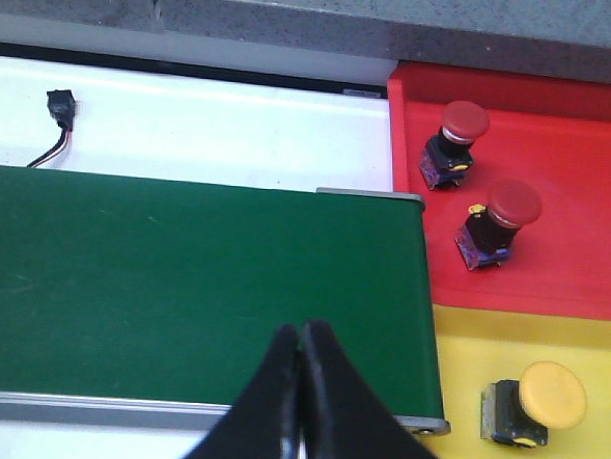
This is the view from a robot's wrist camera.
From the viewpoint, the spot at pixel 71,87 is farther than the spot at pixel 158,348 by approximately 188mm.
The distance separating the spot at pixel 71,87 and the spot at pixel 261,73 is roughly 181mm.
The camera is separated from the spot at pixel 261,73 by 512mm.
